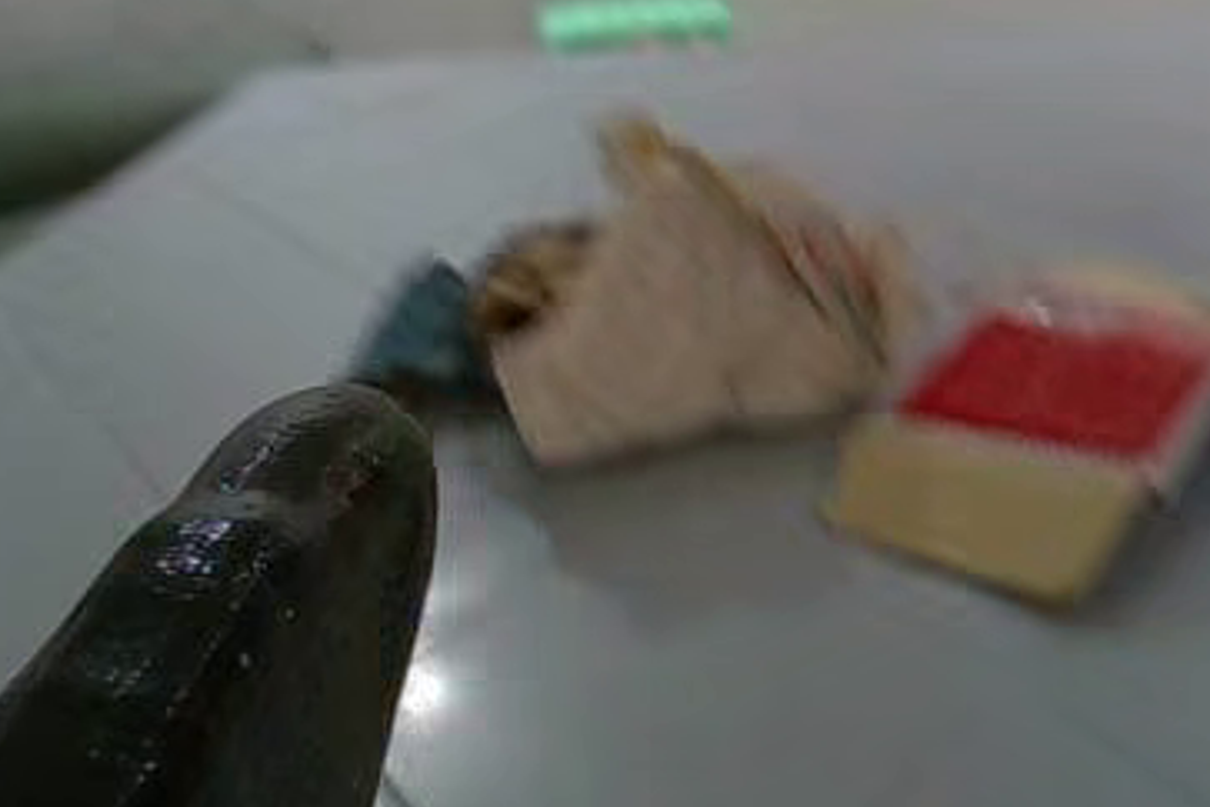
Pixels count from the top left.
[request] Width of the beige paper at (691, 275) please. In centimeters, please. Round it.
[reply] 12 centimeters
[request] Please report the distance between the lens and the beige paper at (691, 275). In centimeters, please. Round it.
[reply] 36 centimeters
